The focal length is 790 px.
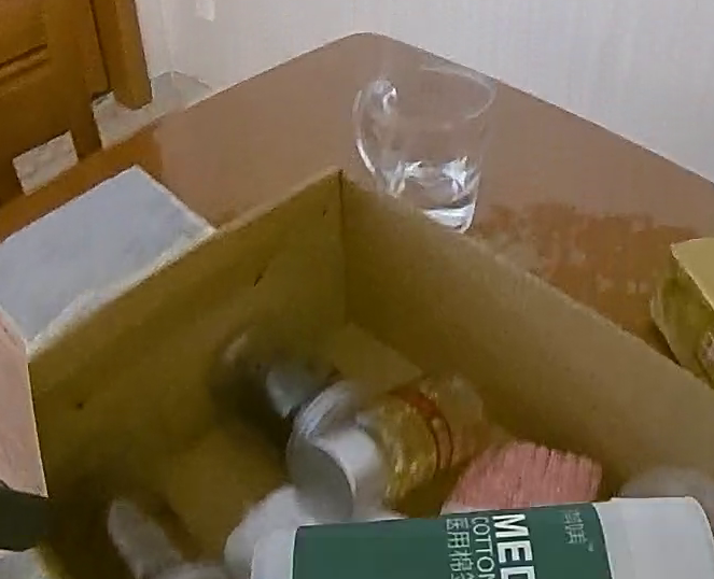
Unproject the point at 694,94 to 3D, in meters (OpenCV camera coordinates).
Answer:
(0.459, -0.292, 1.043)

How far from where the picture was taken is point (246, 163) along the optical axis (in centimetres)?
58.8

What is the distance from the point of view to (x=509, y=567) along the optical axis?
10.6 cm

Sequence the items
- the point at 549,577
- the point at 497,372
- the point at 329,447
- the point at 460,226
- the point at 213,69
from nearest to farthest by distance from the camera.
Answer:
the point at 549,577
the point at 329,447
the point at 497,372
the point at 460,226
the point at 213,69

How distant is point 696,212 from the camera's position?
0.514m

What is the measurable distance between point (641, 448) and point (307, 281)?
0.180 metres

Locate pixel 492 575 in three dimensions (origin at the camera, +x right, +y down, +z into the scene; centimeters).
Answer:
(1.8, 4.0, 10.6)

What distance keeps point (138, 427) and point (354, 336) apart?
127 mm

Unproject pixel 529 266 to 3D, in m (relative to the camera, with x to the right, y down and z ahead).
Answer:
(0.104, -0.015, 0.482)

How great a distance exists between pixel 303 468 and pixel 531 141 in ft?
1.151

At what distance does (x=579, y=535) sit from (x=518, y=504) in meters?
0.223

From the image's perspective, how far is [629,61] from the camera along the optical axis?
1.100 meters

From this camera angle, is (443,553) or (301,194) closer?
(443,553)

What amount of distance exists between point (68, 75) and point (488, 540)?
0.675 m

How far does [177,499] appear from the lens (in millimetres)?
370

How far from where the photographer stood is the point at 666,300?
1.380 feet

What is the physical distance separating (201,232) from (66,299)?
0.323ft

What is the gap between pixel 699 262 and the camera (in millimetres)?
400

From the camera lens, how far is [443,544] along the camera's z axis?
0.111m

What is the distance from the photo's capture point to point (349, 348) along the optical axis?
426 millimetres

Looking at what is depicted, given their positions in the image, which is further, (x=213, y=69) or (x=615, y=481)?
(x=213, y=69)

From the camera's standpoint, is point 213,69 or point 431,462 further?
point 213,69

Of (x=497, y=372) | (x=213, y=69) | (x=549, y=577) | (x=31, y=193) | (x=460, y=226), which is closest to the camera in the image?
(x=549, y=577)
